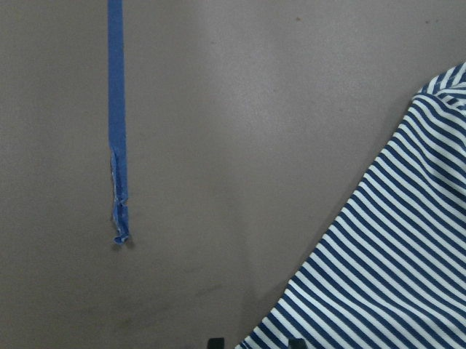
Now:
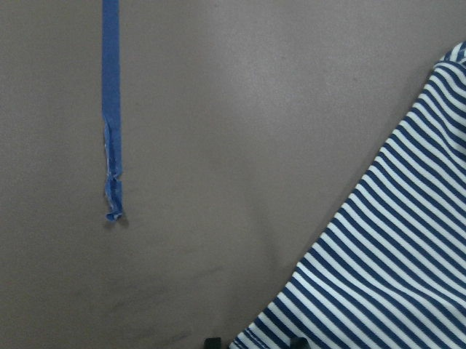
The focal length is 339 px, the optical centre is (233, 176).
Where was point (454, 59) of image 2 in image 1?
[431, 92]
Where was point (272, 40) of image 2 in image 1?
[265, 74]
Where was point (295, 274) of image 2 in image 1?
[286, 291]
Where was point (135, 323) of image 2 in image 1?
[141, 338]
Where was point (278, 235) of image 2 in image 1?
[271, 255]
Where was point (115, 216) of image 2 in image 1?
[122, 239]
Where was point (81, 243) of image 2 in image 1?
[91, 265]
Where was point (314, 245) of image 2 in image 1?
[304, 264]
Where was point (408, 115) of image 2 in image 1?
[388, 144]
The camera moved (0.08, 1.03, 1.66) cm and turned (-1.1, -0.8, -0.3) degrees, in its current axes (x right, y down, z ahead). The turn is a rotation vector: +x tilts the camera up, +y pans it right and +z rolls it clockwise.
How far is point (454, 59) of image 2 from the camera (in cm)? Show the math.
In image 1: (431, 92)
Lens distortion: small
Corrected for the turn = (431, 92) rotated by (1.1, 0.8, 0.3) degrees = (439, 85)
Disparity in y = 85 − 59 = 26 px
Pixels from centre = 85 − 176 = -91 px
Depth = (focal length × move down − pixels from centre × move ahead) / disparity = (339 × 1.03 − (-91) × 1.66) / 26 = (349.17 − (-151.06)) / 26 = 500.23 / 26 = 19.2 cm
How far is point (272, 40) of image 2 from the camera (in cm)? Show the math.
In image 1: (265, 74)
Lens distortion: small
Corrected for the turn = (265, 74) rotated by (1.1, 0.8, 0.3) degrees = (271, 67)
Disparity in y = 67 − 40 = 27 px
Pixels from centre = 67 − 176 = -109 px
Depth = (focal length × move down − pixels from centre × move ahead) / disparity = (339 × 1.03 − (-109) × 1.66) / 27 = (349.17 − (-180.94)) / 27 = 530.11 / 27 = 19.6 cm
